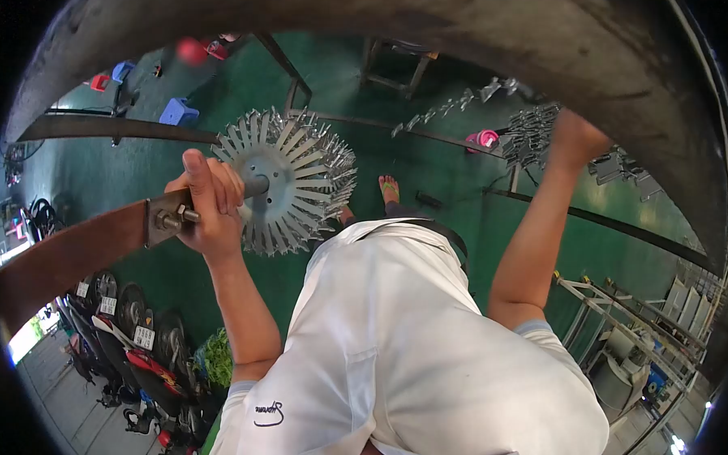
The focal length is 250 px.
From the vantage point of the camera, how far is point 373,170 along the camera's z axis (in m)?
1.382

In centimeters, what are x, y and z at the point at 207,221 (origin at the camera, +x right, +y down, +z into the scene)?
(-12.3, -0.5, 16.8)

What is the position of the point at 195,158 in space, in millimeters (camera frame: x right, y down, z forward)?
(-123, -50, 147)

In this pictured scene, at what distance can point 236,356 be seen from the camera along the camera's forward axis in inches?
11.90

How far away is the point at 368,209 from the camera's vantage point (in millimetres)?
1433

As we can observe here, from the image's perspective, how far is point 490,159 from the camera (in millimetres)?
1417

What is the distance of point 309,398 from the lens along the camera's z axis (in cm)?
16.8

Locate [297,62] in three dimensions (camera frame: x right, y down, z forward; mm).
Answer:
(-575, -1397, 1735)

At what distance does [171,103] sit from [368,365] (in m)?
1.883

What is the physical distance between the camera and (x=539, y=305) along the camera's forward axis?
0.281 m

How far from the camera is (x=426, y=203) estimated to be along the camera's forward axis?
1.462 meters

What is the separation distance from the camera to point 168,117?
3.753 ft

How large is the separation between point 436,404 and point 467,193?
1518 mm

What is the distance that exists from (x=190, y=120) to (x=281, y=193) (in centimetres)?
151.4

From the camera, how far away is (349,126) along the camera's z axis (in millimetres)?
1285

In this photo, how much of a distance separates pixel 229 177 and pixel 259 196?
0.454 feet
